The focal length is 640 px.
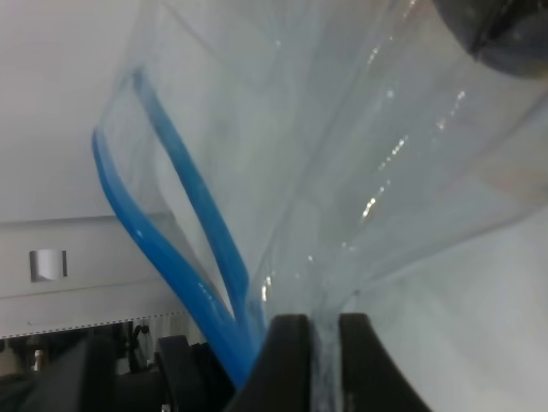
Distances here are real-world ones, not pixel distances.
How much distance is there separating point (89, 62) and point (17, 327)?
1.14m

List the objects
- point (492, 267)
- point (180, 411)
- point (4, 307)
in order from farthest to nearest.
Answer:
point (4, 307) → point (180, 411) → point (492, 267)

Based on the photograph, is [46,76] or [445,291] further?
[46,76]

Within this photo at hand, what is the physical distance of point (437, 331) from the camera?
27.0 cm

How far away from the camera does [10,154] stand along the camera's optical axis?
0.90 meters

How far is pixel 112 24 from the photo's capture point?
0.81 meters

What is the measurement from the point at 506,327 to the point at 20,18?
72.2 cm

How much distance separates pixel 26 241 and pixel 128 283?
0.29 meters

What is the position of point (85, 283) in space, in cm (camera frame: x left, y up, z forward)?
(49.9, -20.5, 173.9)

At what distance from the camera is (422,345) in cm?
28.0

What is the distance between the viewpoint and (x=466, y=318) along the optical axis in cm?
25.2

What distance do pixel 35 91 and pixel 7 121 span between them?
2.30 inches

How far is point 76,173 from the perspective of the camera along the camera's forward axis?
94.6 centimetres

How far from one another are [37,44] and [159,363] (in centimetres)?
42.5

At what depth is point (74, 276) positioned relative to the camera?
67.83 inches

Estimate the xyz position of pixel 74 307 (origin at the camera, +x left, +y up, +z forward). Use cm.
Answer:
(53.8, -27.4, 176.7)

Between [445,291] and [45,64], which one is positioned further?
[45,64]

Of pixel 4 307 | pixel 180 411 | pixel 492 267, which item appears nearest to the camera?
pixel 492 267

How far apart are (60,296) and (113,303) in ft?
0.45

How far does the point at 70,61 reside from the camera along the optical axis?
83.1 centimetres

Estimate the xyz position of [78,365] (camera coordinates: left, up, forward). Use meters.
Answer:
(0.033, -0.027, 0.110)

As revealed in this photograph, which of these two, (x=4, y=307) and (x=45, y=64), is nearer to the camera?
(x=45, y=64)

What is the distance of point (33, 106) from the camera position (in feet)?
2.82
